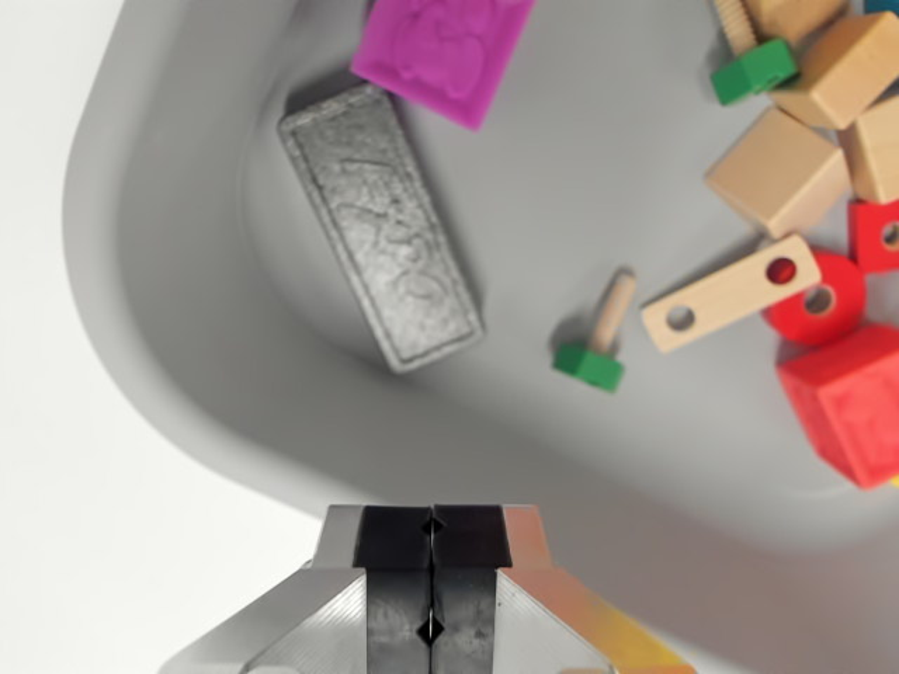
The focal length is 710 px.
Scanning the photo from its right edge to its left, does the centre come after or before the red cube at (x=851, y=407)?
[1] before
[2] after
2
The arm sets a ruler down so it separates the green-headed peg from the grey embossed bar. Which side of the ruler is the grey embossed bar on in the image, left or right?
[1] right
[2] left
2
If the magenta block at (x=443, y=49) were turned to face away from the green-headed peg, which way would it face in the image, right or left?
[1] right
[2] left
2
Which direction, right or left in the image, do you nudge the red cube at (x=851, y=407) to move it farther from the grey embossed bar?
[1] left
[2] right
2
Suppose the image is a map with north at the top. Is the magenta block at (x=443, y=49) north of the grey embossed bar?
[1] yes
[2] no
1
